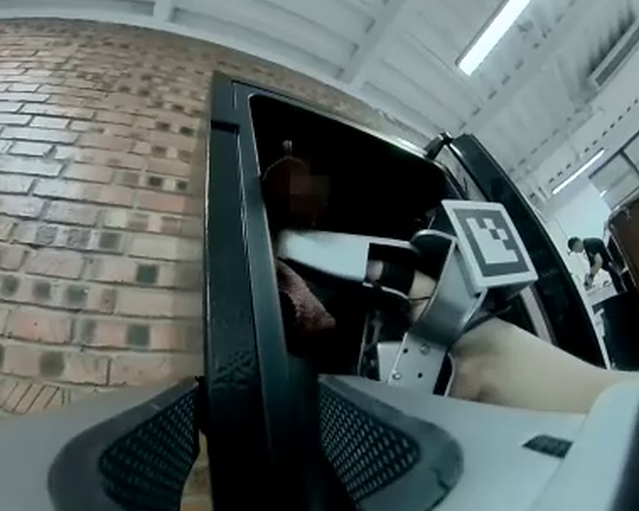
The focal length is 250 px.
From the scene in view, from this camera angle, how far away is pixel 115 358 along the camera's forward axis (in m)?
0.304

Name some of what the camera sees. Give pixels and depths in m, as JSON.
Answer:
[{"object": "fridge door", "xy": [223, 238], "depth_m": 0.118}]

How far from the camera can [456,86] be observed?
7.030ft

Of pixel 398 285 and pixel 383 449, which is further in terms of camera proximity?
pixel 398 285

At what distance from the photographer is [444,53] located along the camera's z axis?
1.820 metres

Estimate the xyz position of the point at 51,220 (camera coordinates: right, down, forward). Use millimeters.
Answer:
(-504, -64, 316)

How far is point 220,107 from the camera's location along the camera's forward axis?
167 mm

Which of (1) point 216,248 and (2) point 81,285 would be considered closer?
(1) point 216,248

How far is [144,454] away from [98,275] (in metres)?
0.435

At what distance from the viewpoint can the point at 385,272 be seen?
16.5 cm

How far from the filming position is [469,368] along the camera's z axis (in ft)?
0.500

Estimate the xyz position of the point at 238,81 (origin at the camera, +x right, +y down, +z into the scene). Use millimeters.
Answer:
(-72, -170, 208)

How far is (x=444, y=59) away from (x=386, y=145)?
2.459 m

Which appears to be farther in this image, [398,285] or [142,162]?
[142,162]

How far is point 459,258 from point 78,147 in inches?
29.30

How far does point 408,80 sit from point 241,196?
8.311ft

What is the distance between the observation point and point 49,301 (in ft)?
0.885

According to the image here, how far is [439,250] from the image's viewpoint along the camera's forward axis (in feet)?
0.536
